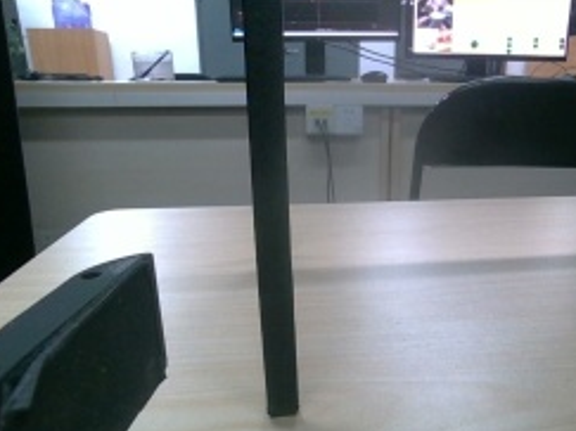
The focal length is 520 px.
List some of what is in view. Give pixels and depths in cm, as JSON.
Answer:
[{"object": "shelf leg", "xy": [271, 190], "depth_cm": 18.3}]

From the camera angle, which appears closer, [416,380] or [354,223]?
[416,380]

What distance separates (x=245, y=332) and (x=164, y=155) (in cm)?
133.1

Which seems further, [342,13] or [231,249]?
[342,13]

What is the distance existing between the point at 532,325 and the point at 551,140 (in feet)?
2.539

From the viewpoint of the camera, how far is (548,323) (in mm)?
272

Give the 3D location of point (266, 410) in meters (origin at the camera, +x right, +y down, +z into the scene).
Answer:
(-0.009, 0.082, 0.216)

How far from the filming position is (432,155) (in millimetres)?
967

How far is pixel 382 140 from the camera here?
155.7 centimetres

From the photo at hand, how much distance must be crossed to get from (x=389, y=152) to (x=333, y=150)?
6.95 inches

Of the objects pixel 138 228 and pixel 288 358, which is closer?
pixel 288 358

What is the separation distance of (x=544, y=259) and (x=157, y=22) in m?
4.385

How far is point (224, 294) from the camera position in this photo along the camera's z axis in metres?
0.332

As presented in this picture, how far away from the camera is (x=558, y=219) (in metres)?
0.464

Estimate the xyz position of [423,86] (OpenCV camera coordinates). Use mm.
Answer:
(406, -387, 1518)

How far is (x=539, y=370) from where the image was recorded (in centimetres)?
22.9

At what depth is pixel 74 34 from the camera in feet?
13.418

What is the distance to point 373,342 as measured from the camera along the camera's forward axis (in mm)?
265
